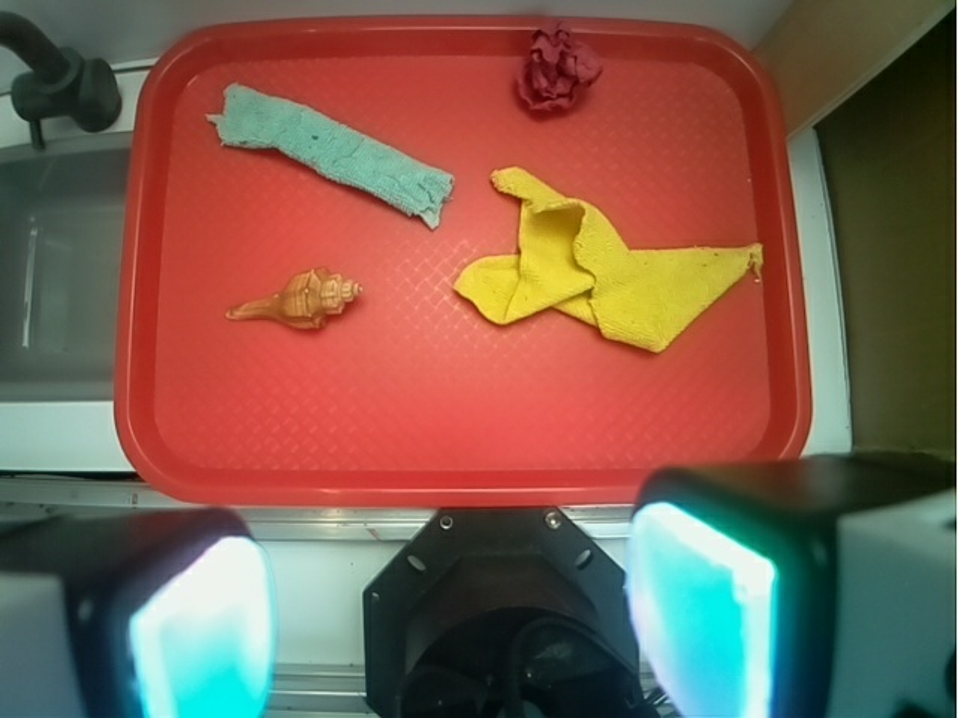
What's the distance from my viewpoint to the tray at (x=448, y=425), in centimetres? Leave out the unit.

29.5

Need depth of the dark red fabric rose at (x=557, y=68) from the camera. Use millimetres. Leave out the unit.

308

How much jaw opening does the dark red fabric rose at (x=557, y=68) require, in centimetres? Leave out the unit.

5.4

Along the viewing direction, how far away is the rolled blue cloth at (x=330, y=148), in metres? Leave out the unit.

0.300

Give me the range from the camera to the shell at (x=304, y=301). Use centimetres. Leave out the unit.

27.8

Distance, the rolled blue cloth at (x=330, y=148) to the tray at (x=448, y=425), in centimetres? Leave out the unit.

18.5

